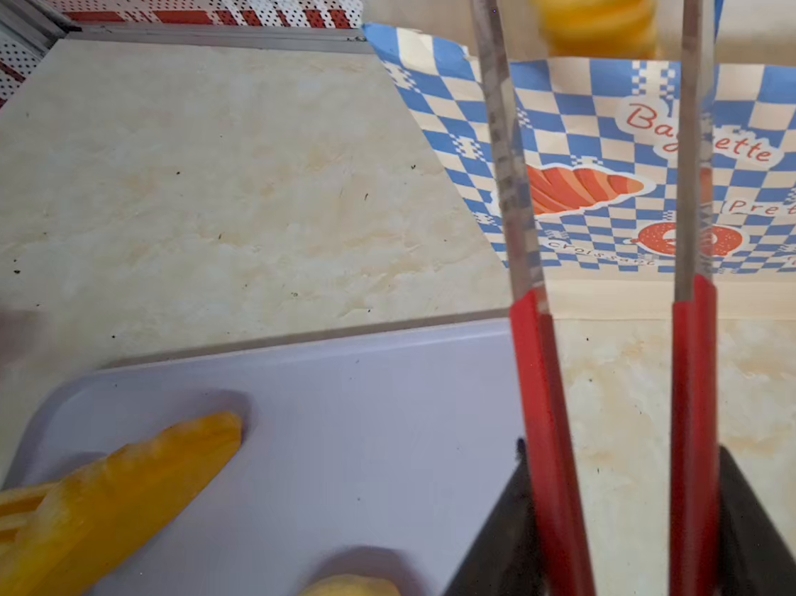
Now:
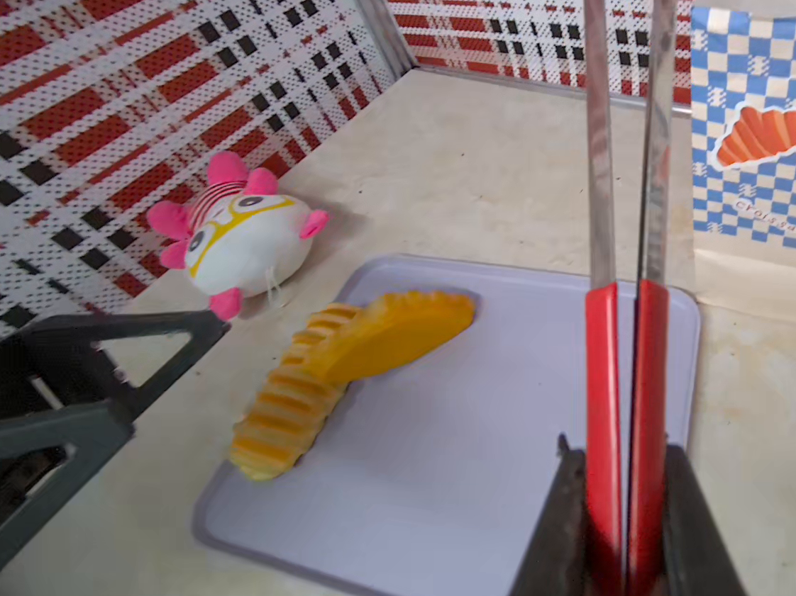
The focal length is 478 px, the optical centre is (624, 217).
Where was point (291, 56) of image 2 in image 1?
out of view
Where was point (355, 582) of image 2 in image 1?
out of view
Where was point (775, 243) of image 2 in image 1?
[610, 269]
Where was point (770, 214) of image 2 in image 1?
[594, 250]
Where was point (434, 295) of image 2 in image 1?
[160, 444]
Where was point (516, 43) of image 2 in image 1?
out of view
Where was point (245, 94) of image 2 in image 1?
out of view
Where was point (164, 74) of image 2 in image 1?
out of view
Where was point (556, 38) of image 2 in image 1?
out of view
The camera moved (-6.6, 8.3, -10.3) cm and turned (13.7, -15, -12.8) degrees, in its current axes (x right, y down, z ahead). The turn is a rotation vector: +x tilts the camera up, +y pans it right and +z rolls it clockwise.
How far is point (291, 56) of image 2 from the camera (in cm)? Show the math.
Match in image 1: out of view, so can't triangulate
Depth ~ 71.9 cm
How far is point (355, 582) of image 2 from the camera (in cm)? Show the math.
Match in image 1: out of view, so can't triangulate
Depth ~ 33.8 cm
